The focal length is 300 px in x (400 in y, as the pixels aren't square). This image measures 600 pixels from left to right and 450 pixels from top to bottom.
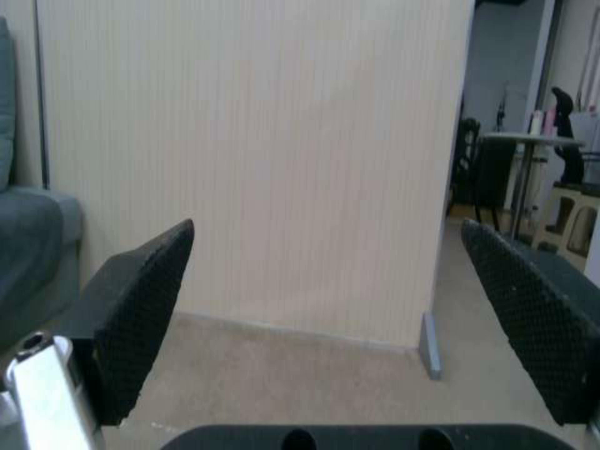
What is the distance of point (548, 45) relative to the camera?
12.492 feet

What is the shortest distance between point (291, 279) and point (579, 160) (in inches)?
116.91

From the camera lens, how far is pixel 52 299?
958 millimetres

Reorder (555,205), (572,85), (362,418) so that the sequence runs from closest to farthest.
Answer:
(362,418)
(555,205)
(572,85)

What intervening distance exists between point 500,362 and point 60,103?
5.614 feet

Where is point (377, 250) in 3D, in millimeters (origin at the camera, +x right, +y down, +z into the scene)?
(261, 65, 1040)

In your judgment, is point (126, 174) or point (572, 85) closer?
point (126, 174)

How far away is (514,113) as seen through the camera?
3.870 metres

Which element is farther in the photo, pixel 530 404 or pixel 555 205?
pixel 555 205

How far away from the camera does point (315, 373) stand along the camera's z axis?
0.924 meters

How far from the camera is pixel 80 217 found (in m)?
1.035

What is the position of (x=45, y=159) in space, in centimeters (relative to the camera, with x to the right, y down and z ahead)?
(-86.9, -16.8, 102.5)

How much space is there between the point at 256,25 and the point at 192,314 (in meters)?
0.765

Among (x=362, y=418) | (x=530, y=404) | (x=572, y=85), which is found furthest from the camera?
(x=572, y=85)

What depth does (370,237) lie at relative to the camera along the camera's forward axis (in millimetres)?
1033

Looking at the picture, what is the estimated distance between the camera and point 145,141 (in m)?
1.007

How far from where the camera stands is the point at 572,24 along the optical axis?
141.41 inches

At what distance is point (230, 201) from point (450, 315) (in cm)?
112.0

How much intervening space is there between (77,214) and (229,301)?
55.7cm

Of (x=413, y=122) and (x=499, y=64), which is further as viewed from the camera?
(x=499, y=64)

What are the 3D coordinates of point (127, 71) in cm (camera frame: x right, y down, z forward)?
(-55.9, -37.3, 97.5)

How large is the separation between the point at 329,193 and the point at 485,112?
3723 millimetres

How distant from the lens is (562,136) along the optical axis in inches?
104.27
